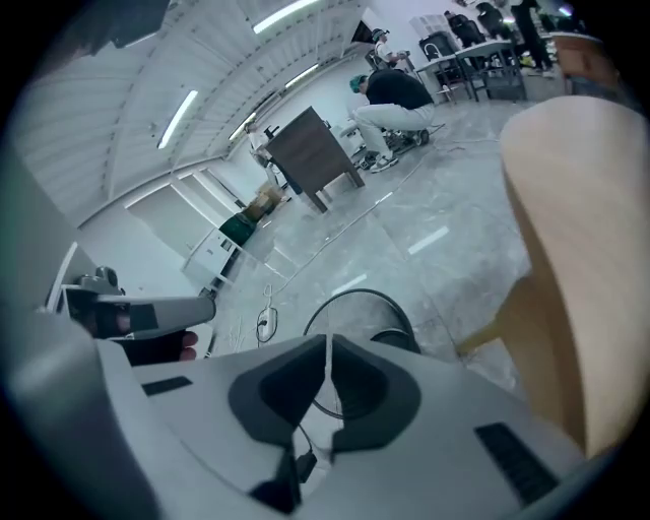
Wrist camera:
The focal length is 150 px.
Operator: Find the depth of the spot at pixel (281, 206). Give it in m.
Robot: 2.95 metres
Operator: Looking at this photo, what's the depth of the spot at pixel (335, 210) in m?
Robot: 1.24 metres
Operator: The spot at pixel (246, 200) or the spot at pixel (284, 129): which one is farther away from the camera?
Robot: the spot at pixel (246, 200)
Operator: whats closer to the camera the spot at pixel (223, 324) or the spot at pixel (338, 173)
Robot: the spot at pixel (338, 173)
